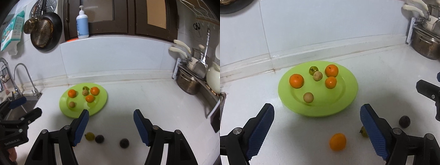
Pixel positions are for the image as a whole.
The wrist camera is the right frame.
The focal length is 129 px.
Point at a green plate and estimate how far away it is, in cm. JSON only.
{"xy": [339, 107], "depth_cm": 28.7}
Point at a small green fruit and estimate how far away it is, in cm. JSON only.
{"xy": [312, 70], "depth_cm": 38.9}
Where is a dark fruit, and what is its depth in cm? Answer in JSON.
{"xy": [404, 121], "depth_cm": 22.7}
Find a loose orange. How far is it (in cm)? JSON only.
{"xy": [337, 141], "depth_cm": 20.7}
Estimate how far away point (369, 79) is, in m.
0.383
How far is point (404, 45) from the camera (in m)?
0.600
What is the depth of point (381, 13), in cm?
46.9
